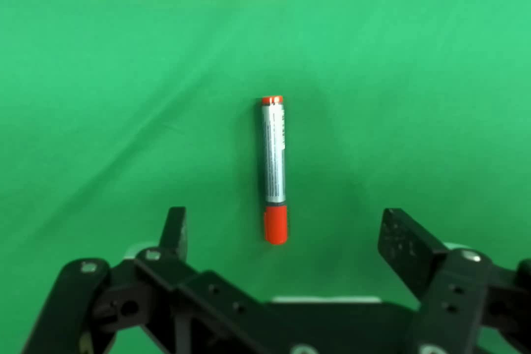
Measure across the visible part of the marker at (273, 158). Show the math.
Actual span ≈ 12.6 cm
Edge pixels: (272, 96), (276, 243)
Span in the image = √((276 − 272)² + (243 − 96)²) = 147 px
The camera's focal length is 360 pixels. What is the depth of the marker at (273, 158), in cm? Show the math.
Distance = focal length × actual span ÷ span in the image = 360 × 12.6 ÷ 147 = 30.9 cm
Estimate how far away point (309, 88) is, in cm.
30.5
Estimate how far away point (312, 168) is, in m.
0.317
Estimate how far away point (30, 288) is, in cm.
31.8
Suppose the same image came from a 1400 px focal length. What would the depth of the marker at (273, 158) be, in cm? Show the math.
Distance = focal length × actual span ÷ span in the image = 1400 × 12.6 ÷ 147 = 120.0 cm
